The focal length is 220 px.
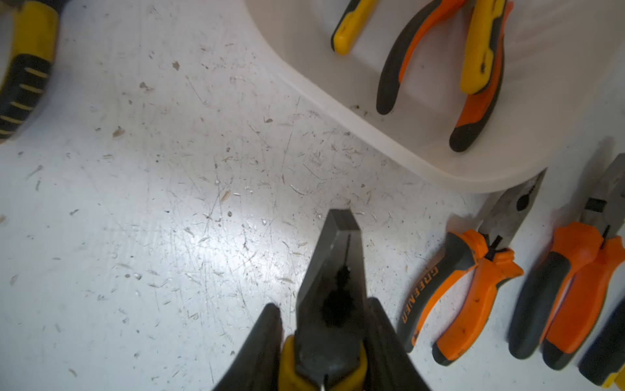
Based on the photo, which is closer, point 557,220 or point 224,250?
point 224,250

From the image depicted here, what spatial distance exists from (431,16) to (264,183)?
5.53 inches

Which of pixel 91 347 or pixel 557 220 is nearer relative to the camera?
pixel 91 347

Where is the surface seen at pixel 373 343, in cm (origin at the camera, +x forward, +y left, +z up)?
(6.9, -1.8, -4.5)

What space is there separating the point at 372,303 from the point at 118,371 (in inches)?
7.75

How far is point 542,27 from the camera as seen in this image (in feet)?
0.53

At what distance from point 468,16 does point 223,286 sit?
0.25m

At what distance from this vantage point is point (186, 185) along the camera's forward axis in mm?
149

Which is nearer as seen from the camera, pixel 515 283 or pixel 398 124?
pixel 398 124

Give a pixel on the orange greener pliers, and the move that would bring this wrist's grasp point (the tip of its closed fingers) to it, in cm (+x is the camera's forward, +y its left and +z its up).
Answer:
[481, 290], offset (6.7, -12.2, -1.8)

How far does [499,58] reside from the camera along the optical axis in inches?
5.02

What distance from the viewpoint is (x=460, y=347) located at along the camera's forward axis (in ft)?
0.53

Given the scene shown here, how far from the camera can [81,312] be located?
15.2 cm

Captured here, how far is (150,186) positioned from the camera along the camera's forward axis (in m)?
0.15

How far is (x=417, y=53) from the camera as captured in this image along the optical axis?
0.504ft

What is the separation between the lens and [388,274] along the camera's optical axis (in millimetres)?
170

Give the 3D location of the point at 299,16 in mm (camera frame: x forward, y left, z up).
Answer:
(145, 11, 108)

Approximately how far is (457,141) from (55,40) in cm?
25.5
